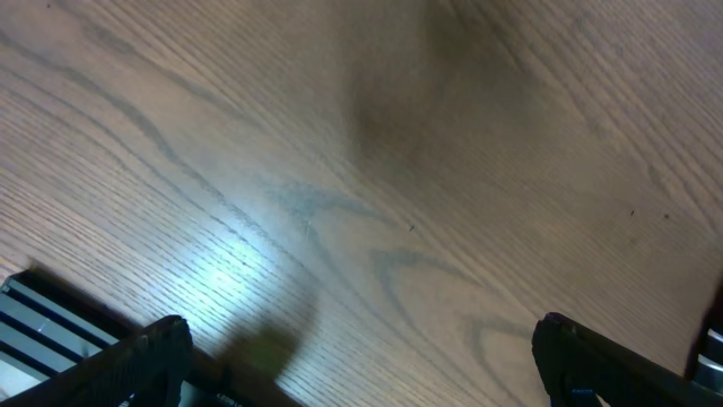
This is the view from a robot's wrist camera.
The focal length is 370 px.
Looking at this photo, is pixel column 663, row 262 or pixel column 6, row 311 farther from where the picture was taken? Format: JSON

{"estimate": "pixel column 663, row 262"}

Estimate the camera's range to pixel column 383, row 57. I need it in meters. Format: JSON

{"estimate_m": 0.320}

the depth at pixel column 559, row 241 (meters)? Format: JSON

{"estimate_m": 0.354}

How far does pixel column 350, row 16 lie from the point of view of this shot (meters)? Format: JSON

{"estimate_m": 0.314}

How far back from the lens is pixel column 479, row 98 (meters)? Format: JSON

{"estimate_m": 0.333}

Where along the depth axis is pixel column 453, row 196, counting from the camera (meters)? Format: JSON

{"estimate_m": 0.338}

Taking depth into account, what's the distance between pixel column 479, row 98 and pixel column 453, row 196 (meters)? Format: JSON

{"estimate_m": 0.091}

